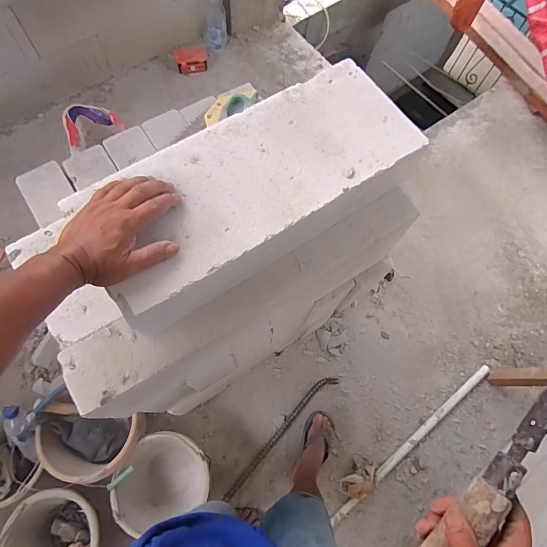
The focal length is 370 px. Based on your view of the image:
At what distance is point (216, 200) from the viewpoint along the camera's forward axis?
1.651ft

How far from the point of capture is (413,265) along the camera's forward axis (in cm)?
148.1

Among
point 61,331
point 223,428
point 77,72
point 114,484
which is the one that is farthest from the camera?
point 77,72

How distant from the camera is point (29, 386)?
123.1 centimetres

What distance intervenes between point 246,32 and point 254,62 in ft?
0.559

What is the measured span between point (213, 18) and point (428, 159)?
1142 mm

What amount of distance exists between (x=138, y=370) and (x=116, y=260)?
0.173 metres

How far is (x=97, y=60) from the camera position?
1.566 metres

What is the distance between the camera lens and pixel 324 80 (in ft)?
1.914

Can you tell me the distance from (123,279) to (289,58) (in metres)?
1.726

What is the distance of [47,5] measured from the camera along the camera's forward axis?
131.2 centimetres

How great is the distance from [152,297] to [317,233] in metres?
0.276

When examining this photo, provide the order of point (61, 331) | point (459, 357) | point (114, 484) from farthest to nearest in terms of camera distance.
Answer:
point (459, 357) → point (114, 484) → point (61, 331)

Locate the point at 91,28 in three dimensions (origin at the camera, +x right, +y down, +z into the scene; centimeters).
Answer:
(-71.4, -96.2, 146.3)

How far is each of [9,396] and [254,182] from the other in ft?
3.965

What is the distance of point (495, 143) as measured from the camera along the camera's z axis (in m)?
1.640

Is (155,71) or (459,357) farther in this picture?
(155,71)

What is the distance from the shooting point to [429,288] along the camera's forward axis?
1457mm

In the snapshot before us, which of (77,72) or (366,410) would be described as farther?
(77,72)

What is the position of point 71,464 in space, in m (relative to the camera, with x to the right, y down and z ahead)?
(-0.579, 0.548, 1.057)

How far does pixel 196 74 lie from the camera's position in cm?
171.4

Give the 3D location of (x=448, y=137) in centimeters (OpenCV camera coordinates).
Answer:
(77.4, -59.9, 167.9)
